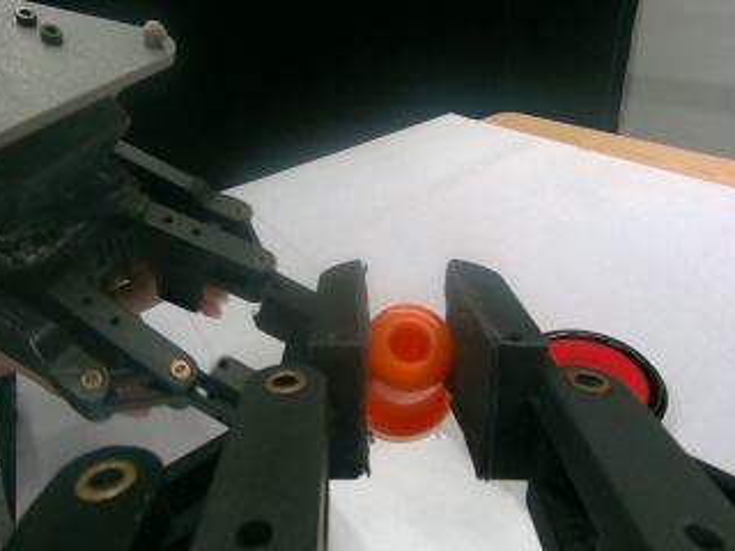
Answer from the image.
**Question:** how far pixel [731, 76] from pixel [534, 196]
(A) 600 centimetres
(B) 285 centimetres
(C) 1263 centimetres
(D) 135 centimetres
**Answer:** (D)

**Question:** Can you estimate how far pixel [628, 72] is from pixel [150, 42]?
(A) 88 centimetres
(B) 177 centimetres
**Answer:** (B)

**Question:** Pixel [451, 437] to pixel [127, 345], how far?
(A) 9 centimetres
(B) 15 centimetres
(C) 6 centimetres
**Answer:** (B)

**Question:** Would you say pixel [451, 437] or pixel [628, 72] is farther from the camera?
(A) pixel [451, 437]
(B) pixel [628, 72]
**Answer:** (B)

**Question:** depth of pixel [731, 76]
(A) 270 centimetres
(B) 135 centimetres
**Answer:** (B)

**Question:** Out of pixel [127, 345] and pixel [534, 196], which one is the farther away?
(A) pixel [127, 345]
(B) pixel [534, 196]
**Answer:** (B)

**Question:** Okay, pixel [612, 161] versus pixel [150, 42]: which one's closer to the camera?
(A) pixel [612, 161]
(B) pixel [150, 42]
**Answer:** (B)

